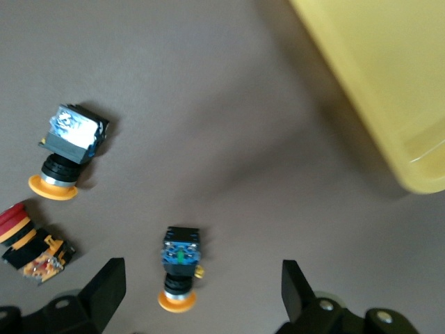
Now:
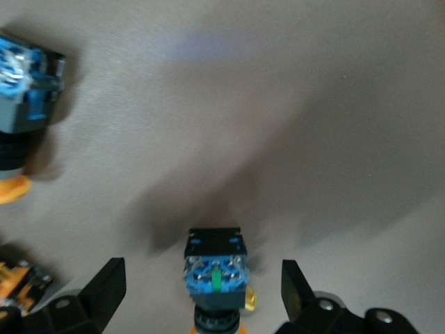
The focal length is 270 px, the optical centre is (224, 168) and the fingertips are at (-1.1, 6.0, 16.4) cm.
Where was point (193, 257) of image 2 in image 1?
[168, 242]
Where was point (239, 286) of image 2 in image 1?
[193, 262]
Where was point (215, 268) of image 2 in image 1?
[180, 250]
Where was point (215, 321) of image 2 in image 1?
[177, 283]
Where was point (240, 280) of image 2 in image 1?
[195, 259]
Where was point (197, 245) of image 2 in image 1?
[171, 235]
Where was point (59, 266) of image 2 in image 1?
[81, 243]
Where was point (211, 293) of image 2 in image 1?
[176, 264]
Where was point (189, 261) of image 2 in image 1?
[165, 244]
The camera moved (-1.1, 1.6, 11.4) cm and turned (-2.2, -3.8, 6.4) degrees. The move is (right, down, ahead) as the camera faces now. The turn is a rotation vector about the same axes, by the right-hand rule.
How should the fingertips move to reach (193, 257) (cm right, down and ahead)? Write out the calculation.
Match in image 1: (168, 242)
Lens distortion: small
With the camera's turn undone = (168, 242) rotated by (2.2, 3.8, -6.4) degrees = (195, 235)
Shift in y = 235 - 257 = -22 px
Pixels from centre = 235 - 168 = 67 px
Depth = (focal length · move down - pixels from centre · move ahead) / shift = (270 · 1.6 - 67 · 11.4) / (-22) = (432 - 763.8) / (-22) = -331.8 / (-22) = 15.1 cm
Right of the camera = (x - centre x) · depth / focal length = (193 - 224) · 15.1 / 270 = -1.7 cm
Down from the camera = (y - centre y) · depth / focal length = (257 - 168) · 15.1 / 270 = 5.0 cm
Offset = (right, down, depth) - fingertips = (-1.7, 5.0, 15.1) - (-1.1, 6.0, 16.4) = (-0.6, -1.0, -1.3) cm
Between the fingers? maybe
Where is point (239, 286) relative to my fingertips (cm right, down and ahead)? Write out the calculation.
Match in image 1: (193, 262)
Lens distortion: small
With the camera's turn undone = (193, 262) rotated by (2.2, 3.8, -6.4) degrees = (221, 252)
Shift in y = 252 - 286 = -34 px
Pixels from centre = 252 - 168 = 84 px
Depth = (focal length · move down - pixels from centre · move ahead) / shift = (270 · 1.6 - 84 · 11.4) / (-34) = (432 - 957.6) / (-34) = -525.6 / (-34) = 15.5 cm
Right of the camera = (x - centre x) · depth / focal length = (239 - 224) · 15.5 / 270 = 0.9 cm
Down from the camera = (y - centre y) · depth / focal length = (286 - 168) · 15.5 / 270 = 6.8 cm
Offset = (right, down, depth) - fingertips = (0.9, 6.8, 15.5) - (-1.1, 6.0, 16.4) = (2.0, 0.8, -0.9) cm
Between the fingers? yes
